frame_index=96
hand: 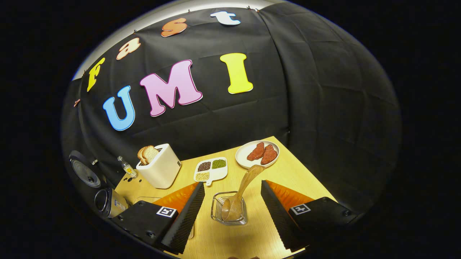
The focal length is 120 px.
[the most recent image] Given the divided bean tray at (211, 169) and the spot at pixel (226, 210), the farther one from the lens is the divided bean tray at (211, 169).
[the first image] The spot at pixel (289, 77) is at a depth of 66.9 cm.
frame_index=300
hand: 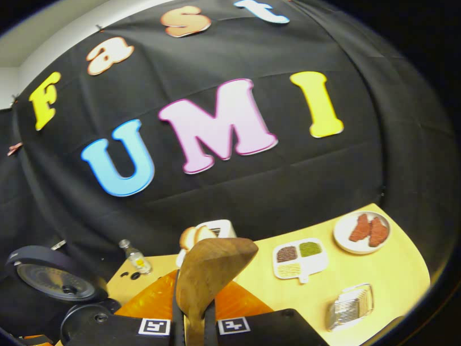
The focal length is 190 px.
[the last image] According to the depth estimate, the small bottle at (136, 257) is 54.0 cm from the camera.
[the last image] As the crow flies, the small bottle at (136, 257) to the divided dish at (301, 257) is 57.8 cm.
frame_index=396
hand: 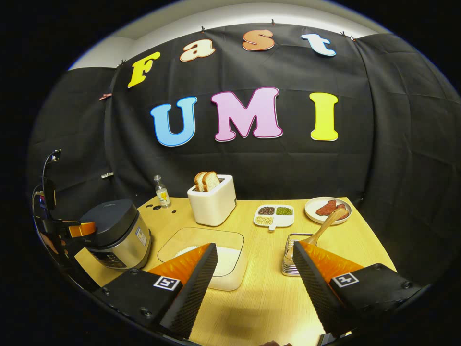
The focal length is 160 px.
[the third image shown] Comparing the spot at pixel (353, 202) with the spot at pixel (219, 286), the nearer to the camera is the spot at pixel (219, 286).
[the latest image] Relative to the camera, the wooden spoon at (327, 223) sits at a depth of 27.6 cm.
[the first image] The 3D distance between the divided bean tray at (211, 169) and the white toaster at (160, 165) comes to 23.6 cm.
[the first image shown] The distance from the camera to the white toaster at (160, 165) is 42.0 cm.
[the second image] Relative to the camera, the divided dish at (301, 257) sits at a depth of 47.1 cm.
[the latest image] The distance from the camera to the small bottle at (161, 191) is 75.5 cm.
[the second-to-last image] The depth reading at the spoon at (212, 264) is 7.6 cm.
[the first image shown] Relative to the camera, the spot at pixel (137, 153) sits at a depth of 62.8 cm.
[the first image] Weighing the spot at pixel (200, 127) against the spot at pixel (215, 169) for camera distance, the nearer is the spot at pixel (215, 169).
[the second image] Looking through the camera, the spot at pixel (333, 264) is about 39.3 cm away.
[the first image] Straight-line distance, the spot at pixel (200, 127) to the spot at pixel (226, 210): 57.2 cm.
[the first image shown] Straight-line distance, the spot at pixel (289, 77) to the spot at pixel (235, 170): 77.9 cm.
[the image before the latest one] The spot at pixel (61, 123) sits 56.5 cm from the camera.
